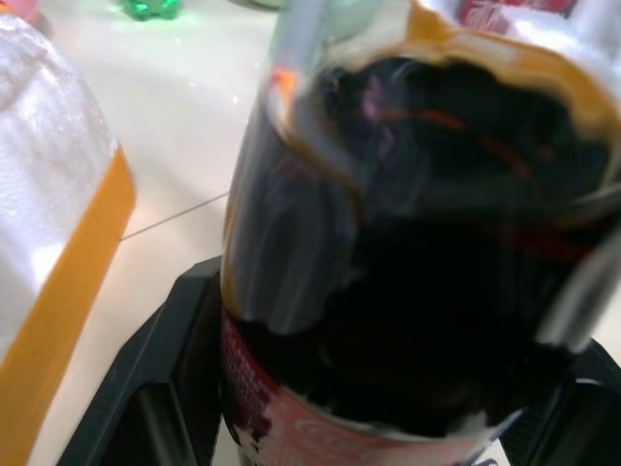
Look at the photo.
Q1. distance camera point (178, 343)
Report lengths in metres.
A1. 0.061 m

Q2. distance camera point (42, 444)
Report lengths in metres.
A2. 0.129 m

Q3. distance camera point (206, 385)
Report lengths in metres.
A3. 0.065 m

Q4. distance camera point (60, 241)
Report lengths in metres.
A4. 0.142 m

